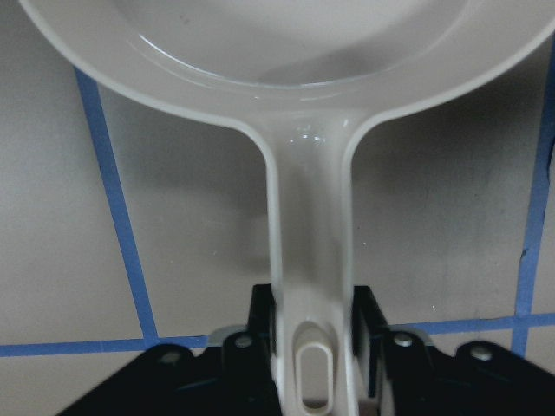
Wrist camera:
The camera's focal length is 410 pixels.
lens-to-pixel [285, 167] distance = 161 mm
pixel [55, 276] z distance from camera = 250 mm
lens-to-pixel [44, 102] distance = 212 mm
